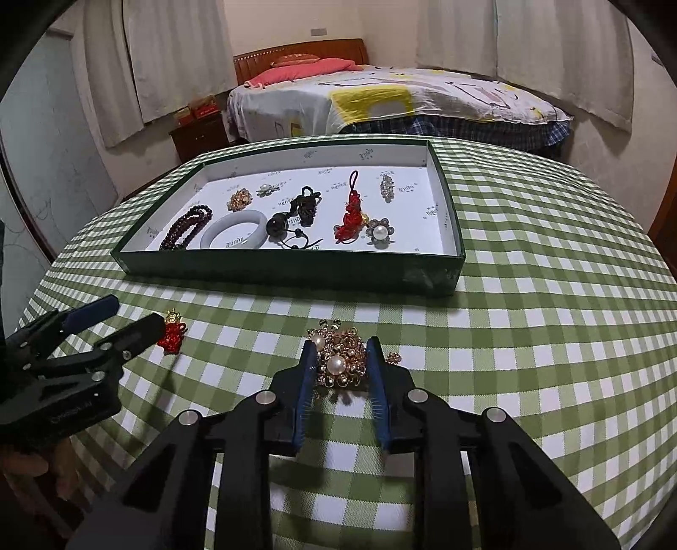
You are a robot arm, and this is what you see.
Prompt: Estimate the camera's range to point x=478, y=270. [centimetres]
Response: It's 17.3 cm away.

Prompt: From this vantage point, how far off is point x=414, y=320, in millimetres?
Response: Roughly 153 mm.

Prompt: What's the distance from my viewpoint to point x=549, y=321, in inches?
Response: The depth is 5.3 in.

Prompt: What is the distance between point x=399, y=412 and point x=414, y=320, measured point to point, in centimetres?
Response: My estimate is 8.8 cm.

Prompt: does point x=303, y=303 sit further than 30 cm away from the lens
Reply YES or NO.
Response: NO.

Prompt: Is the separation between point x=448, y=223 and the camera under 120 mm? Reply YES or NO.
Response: NO.

